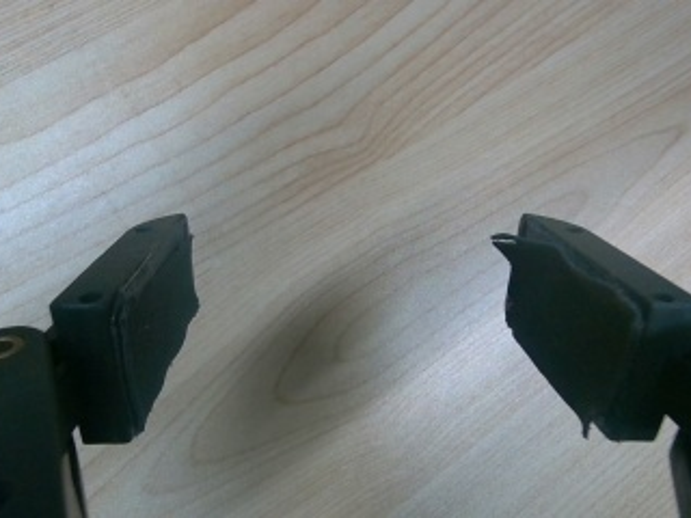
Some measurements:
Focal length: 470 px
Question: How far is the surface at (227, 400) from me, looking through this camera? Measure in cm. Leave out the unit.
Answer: 13.6

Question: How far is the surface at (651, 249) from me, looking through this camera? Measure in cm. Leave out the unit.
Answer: 16.8

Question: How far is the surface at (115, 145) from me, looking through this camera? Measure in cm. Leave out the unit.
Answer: 14.2

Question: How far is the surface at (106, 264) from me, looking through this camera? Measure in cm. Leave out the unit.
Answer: 8.0

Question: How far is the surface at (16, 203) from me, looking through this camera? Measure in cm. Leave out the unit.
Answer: 13.4

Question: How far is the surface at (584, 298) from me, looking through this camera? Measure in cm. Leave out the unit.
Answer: 8.3

